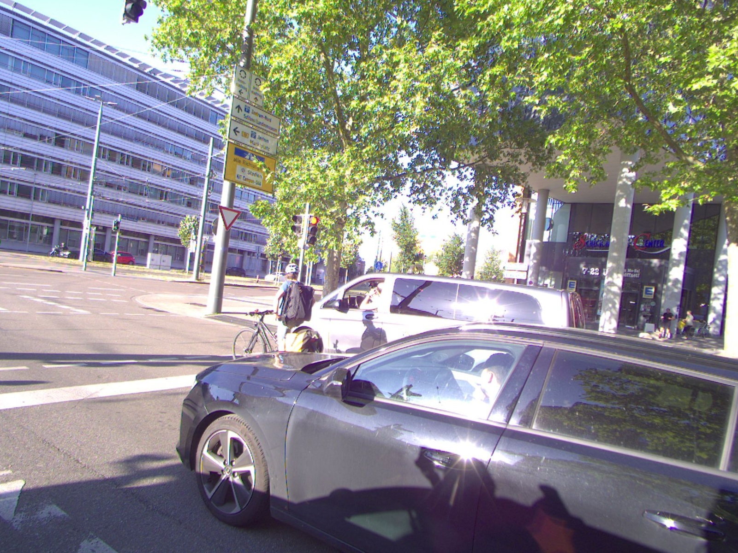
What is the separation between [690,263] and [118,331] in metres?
37.9

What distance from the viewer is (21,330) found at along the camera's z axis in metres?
8.09

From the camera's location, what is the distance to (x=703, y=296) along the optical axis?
3334 centimetres

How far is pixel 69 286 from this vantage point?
58.9 ft

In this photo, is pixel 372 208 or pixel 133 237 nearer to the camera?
pixel 372 208

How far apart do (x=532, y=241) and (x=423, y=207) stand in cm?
1791

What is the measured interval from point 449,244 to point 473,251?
14.0m

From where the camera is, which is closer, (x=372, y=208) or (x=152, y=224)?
(x=372, y=208)

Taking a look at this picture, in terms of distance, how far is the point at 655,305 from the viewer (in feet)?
100

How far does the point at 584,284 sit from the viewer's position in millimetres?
37529

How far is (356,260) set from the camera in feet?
169

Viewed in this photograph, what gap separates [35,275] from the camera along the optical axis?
2047cm

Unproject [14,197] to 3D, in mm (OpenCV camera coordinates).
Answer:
(-39572, -8537, 50561)

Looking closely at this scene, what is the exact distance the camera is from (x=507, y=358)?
2.31m

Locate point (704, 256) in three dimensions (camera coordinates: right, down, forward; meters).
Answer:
(24.37, -1.35, 33.44)

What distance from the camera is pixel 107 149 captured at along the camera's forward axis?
57802mm

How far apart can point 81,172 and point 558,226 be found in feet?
187

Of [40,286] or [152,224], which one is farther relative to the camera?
[152,224]

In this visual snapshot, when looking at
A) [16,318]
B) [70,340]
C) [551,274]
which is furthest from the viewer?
[551,274]

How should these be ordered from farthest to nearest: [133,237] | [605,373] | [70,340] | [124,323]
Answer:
[133,237]
[124,323]
[70,340]
[605,373]

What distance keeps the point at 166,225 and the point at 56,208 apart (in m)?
14.1

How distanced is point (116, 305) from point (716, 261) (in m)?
37.0

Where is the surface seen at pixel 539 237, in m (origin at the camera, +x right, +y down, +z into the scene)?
(13.12, -2.88, 35.21)
